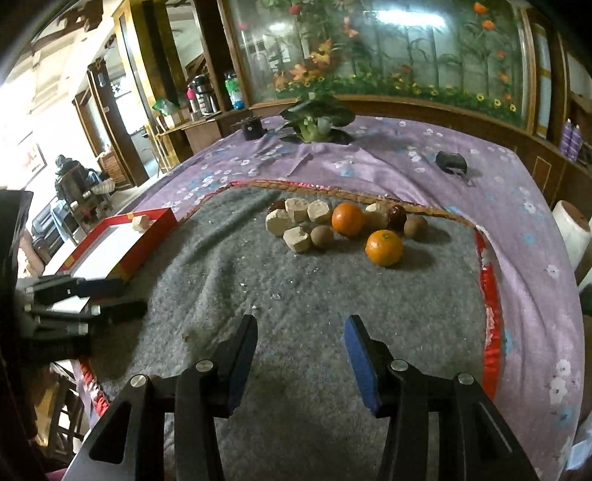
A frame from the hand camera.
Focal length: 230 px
[request] Estimate the camera's range to the point at (249, 417). Tell me briefly.
[reply] It's 0.122 meters away.
[request] How far is the point at (233, 218) from me, looking through this camera? Tell me briefly.
[reply] The camera is 0.293 meters from the point at (233, 218).
[request] If I'm looking through this camera, how far away is the point at (148, 214)? Tell me briefly.
[reply] Approximately 0.343 meters.
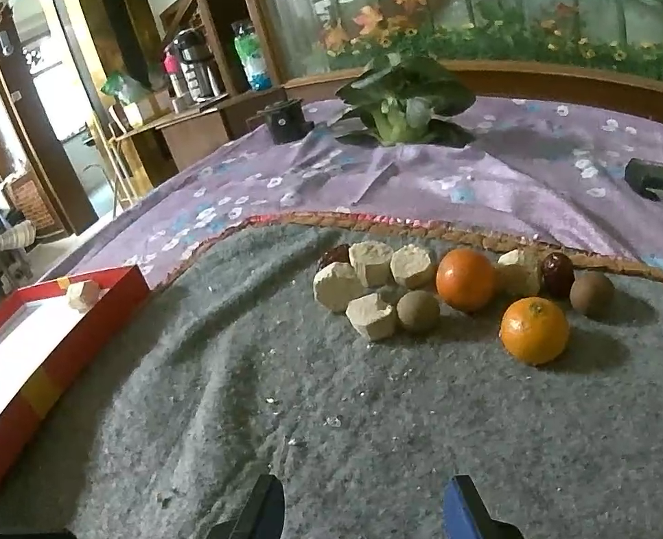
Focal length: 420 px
[request] Estimate the camera's range to the point at (657, 497). Tell me briefly.
[reply] It's 0.111 meters away.
[request] How far is the point at (256, 90) from me, looking through this camera? Tell me briefly.
[reply] The camera is 1.592 meters from the point at (256, 90).
[request] If I'm looking through this camera, how far away is the point at (1, 296)? Tell me briefly.
[reply] Approximately 2.747 meters.
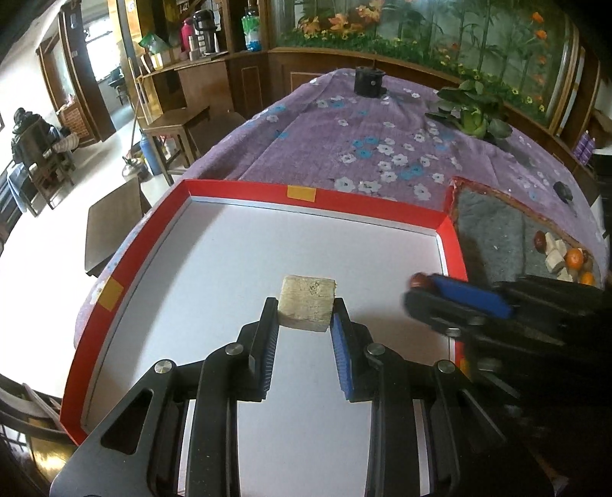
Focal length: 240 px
[request] Estimate the camera's range to the point at (491, 350). Tell me briefly.
[reply] It's 0.067 meters away.
[request] How far is the point at (272, 390) from me, looking through this camera? Tell me briefly.
[reply] The camera is 0.121 meters from the point at (272, 390).
[request] If I'm looking through this camera, how far away is the point at (336, 446)? Tell me briefly.
[reply] Approximately 0.098 meters.
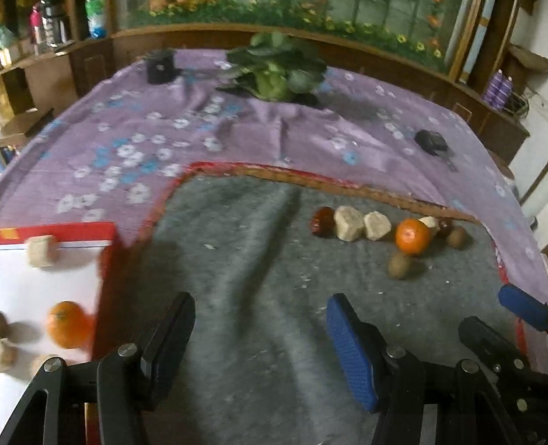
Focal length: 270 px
[request] Estimate the camera's range to the point at (358, 34). Tell me briefly.
[reply] It's 1.025 meters away.
[request] How far is the point at (219, 312) from me, looking through this camera? Tell me briefly.
[reply] The camera is 0.176 meters from the point at (219, 312).
[request] If I'm looking through this camera, how far away is the point at (230, 131)? Tell me briefly.
[reply] Approximately 0.334 meters.
